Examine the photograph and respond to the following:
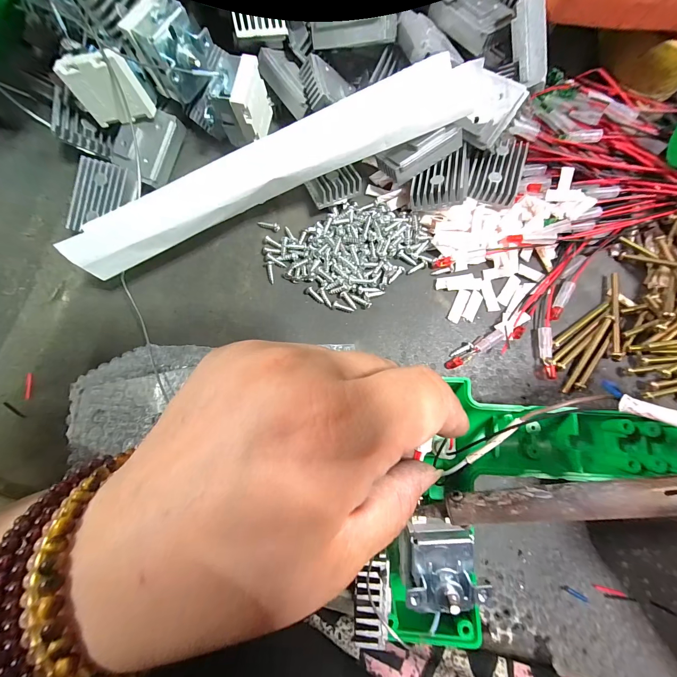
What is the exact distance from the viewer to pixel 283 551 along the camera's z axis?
0.07m

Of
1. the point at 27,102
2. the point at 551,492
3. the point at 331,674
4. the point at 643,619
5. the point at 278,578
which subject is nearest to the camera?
the point at 278,578

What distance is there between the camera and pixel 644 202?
193 mm

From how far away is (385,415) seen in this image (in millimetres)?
78

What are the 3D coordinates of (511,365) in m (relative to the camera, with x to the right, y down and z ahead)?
(0.107, 0.017, 0.183)

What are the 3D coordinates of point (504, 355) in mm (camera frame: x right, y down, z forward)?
(104, 11, 184)

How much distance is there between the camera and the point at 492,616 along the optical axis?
0.15m

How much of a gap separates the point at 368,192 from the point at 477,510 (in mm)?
191

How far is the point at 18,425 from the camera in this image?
6.65 inches

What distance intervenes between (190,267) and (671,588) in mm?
331

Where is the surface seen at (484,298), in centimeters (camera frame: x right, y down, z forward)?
(9.3, -2.6, 18.9)

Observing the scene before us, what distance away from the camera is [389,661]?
0.14 m

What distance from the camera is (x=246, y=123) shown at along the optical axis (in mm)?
174

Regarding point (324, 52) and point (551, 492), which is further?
point (324, 52)

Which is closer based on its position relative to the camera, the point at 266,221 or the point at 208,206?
the point at 208,206

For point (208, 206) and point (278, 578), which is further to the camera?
point (208, 206)

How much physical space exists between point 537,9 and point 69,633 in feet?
1.04

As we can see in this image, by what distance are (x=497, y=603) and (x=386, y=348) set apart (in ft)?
0.48

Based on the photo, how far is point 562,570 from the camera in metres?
0.16

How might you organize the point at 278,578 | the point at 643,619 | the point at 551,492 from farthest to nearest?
1. the point at 643,619
2. the point at 551,492
3. the point at 278,578

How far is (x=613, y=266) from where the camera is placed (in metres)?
0.20

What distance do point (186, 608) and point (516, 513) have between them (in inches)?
4.41

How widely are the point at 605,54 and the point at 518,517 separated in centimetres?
32.5
